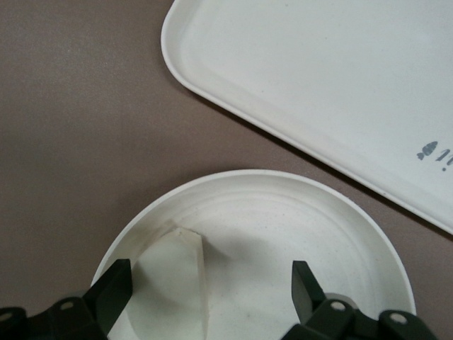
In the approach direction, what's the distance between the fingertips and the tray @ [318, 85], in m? 0.024
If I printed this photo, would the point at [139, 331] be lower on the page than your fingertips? yes
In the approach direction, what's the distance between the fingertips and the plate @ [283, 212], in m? 0.014
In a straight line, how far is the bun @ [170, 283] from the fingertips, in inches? 1.1
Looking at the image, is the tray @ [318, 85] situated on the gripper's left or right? right
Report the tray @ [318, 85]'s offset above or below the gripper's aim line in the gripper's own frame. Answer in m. 0.118 up
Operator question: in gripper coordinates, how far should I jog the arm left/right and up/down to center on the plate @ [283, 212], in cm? 4.5 right and 3.6 up
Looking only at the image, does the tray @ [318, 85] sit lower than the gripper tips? no
